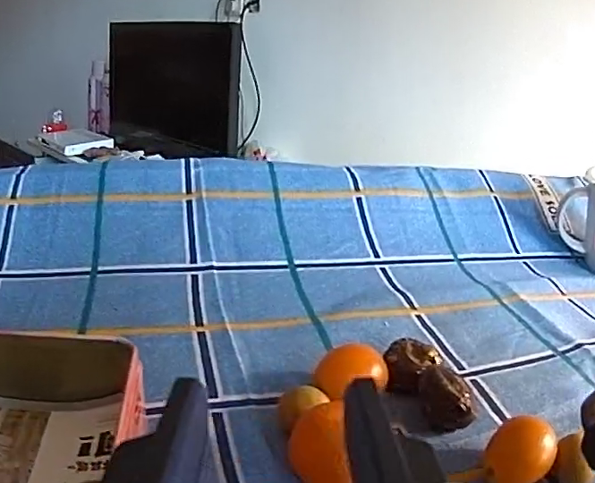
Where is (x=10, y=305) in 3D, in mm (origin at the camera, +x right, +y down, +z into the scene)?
(-201, 44, 345)

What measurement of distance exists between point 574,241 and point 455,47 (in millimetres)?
939

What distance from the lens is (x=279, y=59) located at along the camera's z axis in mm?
1711

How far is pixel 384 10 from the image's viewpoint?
142.0 cm

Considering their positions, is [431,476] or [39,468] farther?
[39,468]

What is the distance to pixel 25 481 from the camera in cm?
20.7

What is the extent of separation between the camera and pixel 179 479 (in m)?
0.084

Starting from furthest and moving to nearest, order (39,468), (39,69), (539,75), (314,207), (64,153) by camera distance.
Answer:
1. (39,69)
2. (64,153)
3. (539,75)
4. (314,207)
5. (39,468)

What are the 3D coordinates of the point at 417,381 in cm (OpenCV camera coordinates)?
(6.7, 7.8, 29.4)

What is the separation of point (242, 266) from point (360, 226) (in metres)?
0.118

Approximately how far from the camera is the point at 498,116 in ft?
4.207

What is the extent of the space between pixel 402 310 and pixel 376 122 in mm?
1210

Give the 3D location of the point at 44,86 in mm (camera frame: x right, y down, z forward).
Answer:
(-1541, -962, 3005)

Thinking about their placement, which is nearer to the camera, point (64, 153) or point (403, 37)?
point (403, 37)

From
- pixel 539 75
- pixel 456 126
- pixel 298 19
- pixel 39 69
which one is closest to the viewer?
pixel 539 75

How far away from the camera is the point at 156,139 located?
6.512ft

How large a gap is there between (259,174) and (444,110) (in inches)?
40.07

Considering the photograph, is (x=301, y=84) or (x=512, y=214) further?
(x=301, y=84)

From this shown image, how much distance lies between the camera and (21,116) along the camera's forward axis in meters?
3.349

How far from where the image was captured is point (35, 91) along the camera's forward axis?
3.124 meters

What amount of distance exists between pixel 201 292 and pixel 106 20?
7.921ft

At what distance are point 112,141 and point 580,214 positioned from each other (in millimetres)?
1978

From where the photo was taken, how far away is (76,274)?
388 millimetres
